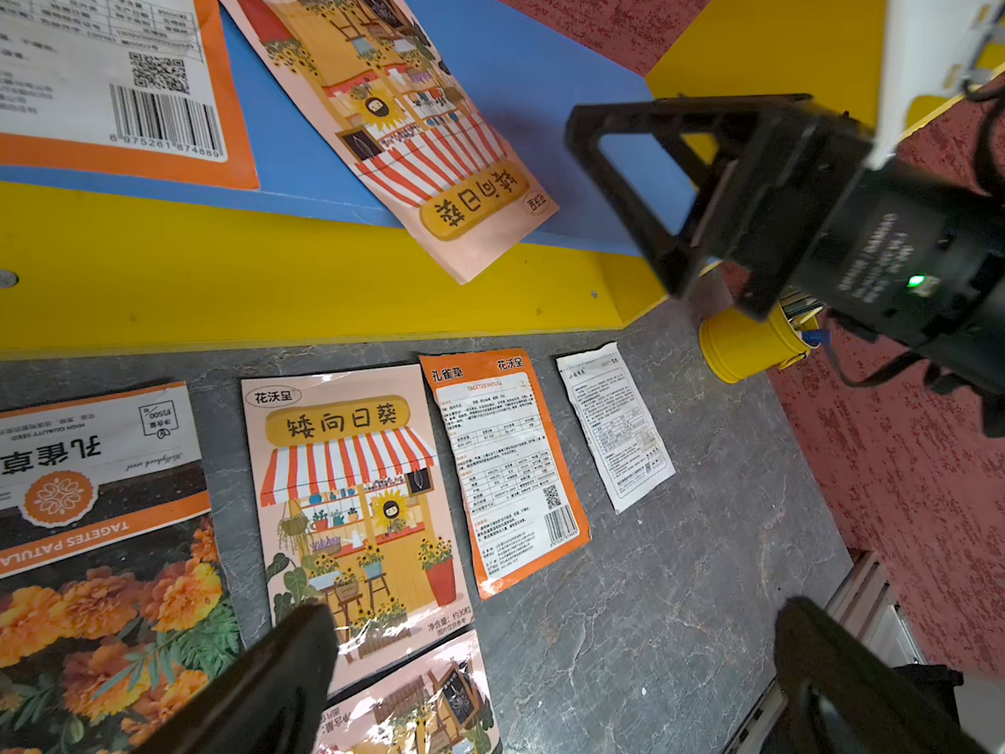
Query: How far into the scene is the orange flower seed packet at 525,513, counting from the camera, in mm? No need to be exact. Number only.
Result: 363
